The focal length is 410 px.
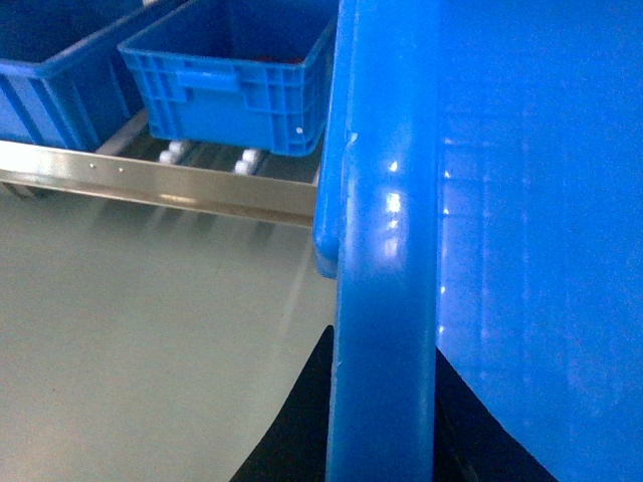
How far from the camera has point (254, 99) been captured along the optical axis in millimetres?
649

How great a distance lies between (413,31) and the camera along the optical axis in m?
0.079

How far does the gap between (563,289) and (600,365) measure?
41mm

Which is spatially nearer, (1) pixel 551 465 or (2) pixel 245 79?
(1) pixel 551 465

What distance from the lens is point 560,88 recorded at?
0.809 feet

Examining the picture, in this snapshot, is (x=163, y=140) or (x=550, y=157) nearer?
(x=550, y=157)

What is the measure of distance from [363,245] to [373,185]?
0.036ft

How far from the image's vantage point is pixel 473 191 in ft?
0.764

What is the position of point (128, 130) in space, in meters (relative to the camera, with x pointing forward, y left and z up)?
(0.771, 0.391, 0.228)

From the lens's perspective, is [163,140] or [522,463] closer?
[522,463]

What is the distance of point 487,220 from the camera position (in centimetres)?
22.7

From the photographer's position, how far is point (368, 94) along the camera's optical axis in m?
0.075

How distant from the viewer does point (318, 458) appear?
2.52 inches

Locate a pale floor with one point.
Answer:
(130, 342)

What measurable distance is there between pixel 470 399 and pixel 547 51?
25.6 centimetres

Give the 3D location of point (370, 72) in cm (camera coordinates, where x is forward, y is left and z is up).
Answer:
(7.7, -0.7, 3.3)

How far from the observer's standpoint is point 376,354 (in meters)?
0.064

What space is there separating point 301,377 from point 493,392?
0.157 metres
